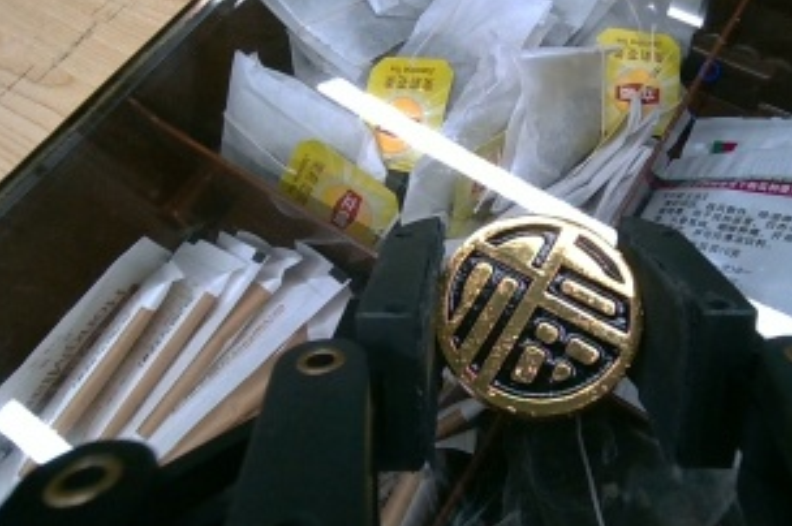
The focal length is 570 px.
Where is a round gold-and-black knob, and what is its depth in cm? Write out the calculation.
Pixel: (537, 313)
Edges: (540, 214), (540, 415)
Apparent span = 415 − 214 = 201 px
Actual span ≈ 2.9 cm
Depth = focal length × actual span / apparent span = 570 × 2.9 / 201 = 8.2 cm
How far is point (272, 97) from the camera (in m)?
0.155
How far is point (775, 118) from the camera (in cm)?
18.1
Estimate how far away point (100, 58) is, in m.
0.231
